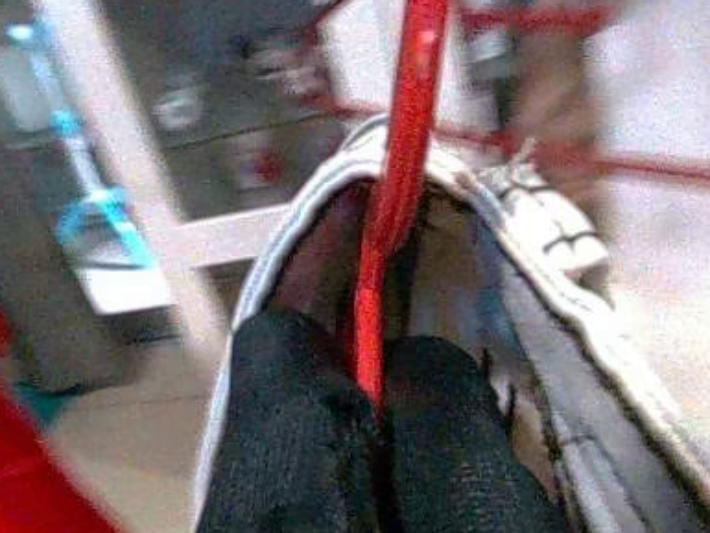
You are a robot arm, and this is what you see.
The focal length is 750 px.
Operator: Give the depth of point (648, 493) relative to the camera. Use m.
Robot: approx. 0.082 meters
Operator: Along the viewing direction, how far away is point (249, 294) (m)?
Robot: approx. 0.108 meters
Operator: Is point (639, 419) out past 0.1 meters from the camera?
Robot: no
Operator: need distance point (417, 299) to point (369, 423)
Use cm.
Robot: approx. 3.8 centimeters
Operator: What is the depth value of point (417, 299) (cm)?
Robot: approx. 10.6 centimeters
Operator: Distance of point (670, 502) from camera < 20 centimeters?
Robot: yes
